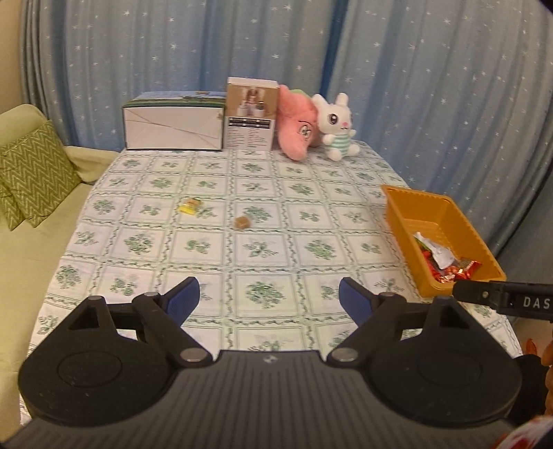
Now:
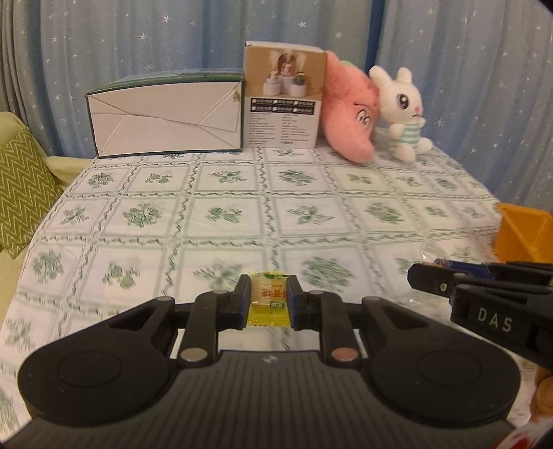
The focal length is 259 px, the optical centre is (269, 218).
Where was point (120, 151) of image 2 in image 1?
[143, 146]
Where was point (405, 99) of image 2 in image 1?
[335, 117]
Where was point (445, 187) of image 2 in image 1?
[362, 178]
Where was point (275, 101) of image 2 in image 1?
[244, 119]
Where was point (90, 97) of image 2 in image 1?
[125, 109]
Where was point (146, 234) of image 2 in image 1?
[164, 192]
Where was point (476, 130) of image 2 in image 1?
[419, 139]
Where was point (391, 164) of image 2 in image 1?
[323, 162]
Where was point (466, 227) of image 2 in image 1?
[366, 202]
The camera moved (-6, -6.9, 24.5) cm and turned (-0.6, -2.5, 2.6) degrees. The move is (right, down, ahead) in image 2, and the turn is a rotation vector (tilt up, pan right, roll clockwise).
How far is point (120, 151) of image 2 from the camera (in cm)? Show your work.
Match in image 1: (143, 146)
Lens distortion: too large to triangulate
Estimated depth ≈ 39.6 cm
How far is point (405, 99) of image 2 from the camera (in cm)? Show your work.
Match in image 1: (335, 117)
Lens distortion: too large to triangulate
Estimated depth ≈ 40.1 cm
